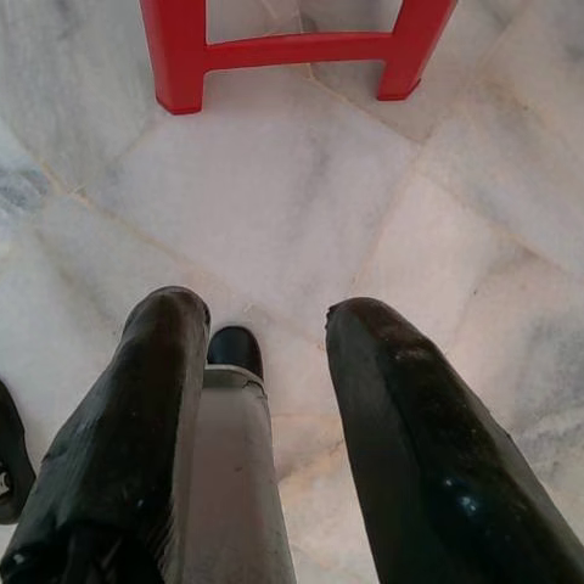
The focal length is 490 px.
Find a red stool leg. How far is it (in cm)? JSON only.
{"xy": [175, 24], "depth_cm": 47.7}
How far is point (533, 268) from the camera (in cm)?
64.6
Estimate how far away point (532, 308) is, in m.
0.645
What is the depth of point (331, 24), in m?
0.652
